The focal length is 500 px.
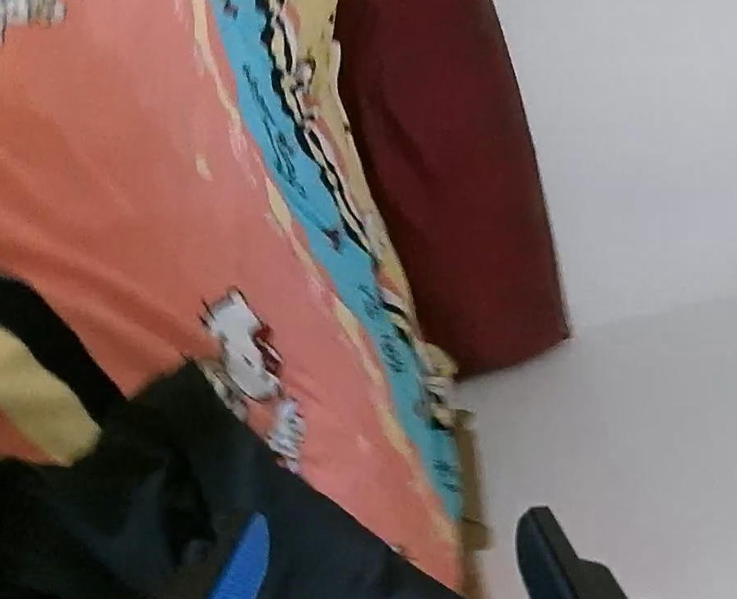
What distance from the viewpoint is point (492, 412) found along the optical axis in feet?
5.48

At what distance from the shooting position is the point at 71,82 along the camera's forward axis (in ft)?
1.10

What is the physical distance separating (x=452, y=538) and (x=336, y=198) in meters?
0.89

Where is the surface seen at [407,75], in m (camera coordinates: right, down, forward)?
(0.098, -0.615, 1.268)

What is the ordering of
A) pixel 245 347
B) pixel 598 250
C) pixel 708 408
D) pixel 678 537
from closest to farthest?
pixel 245 347, pixel 678 537, pixel 708 408, pixel 598 250

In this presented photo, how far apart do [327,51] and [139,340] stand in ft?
3.41

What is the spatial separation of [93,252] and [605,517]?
1.36m

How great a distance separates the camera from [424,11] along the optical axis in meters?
1.19

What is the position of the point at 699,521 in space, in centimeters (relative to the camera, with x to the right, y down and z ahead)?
(90.0, 56.3, 103.8)

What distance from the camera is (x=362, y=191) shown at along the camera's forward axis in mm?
1349

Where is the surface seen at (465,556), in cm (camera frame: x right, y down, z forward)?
(26.2, 68.9, 120.6)

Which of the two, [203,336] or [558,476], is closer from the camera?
[203,336]

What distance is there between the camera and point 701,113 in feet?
4.44

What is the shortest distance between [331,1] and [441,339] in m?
1.13

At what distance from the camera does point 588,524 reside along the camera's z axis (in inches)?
46.42

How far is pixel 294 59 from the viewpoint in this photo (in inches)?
39.26

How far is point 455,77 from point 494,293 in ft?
2.34

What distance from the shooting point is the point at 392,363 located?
1178 mm

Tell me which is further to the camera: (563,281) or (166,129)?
(563,281)

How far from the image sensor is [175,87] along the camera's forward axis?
0.52 meters

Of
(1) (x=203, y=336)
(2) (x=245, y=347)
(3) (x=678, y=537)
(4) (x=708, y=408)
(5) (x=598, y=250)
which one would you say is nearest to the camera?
(1) (x=203, y=336)

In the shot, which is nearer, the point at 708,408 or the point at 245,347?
the point at 245,347

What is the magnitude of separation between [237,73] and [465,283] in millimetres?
1056
